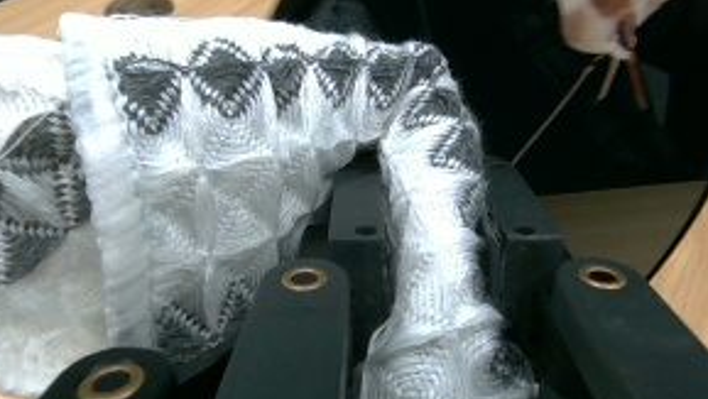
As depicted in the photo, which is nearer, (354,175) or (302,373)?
(302,373)

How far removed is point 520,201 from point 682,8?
9.1 centimetres

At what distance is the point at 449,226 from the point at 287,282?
0.094 ft

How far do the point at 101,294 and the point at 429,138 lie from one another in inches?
2.35

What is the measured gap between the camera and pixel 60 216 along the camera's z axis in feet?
0.260

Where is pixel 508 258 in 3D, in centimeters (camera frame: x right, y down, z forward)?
(2.3, 0.9, 7.8)

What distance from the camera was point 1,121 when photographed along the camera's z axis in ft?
0.242

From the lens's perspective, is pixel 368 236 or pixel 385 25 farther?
pixel 385 25

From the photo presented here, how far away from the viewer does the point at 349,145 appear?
0.316 feet

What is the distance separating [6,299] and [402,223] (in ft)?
0.201

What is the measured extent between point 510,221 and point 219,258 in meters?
0.047

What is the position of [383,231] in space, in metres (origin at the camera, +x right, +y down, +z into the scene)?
(0.005, 0.005, 0.081)

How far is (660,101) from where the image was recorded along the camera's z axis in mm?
151

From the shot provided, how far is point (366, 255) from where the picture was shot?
8.0 cm

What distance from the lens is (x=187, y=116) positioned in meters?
0.081

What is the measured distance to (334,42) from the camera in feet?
0.309

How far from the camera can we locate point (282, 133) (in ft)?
0.292

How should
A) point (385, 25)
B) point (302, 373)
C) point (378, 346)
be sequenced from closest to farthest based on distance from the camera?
point (302, 373), point (378, 346), point (385, 25)

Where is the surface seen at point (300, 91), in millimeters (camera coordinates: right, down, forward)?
(-9, -18, 90)

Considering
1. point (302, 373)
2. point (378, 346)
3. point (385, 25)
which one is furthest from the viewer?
point (385, 25)

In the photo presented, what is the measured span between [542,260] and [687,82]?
0.364ft

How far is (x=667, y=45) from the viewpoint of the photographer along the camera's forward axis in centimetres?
14.1
